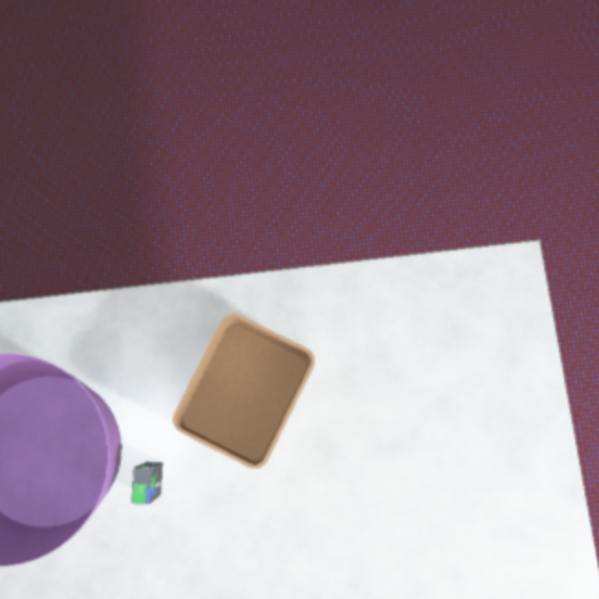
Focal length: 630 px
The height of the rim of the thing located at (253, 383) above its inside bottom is 0.08 m.
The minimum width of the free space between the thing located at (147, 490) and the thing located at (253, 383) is 0.06 m.
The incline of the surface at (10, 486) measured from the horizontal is 0 deg.
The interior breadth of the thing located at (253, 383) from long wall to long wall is 0.13 m.
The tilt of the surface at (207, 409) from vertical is 90 deg.
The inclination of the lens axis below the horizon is 79 deg.
